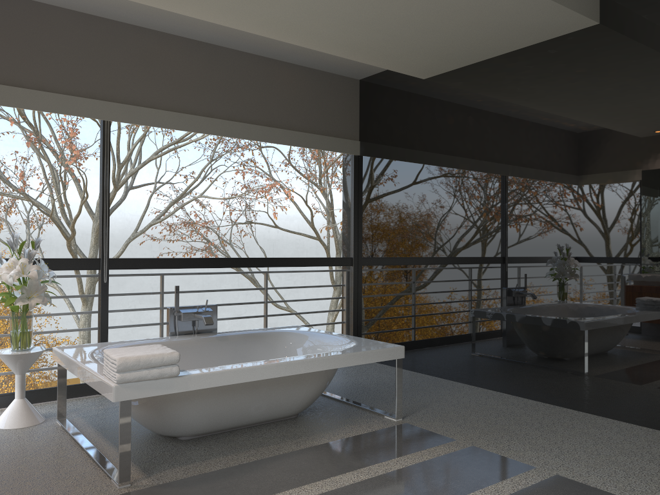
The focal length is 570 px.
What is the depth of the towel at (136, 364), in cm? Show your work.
Endpoints: (103, 365), (179, 359)
Real span ≈ 39.6 cm
Span in the image = √((179 - 103)² + (365 - 359)²) = 76 px
Depth = focal length × real span / span in the image = 570 × 39.6 / 76 = 297.0 cm
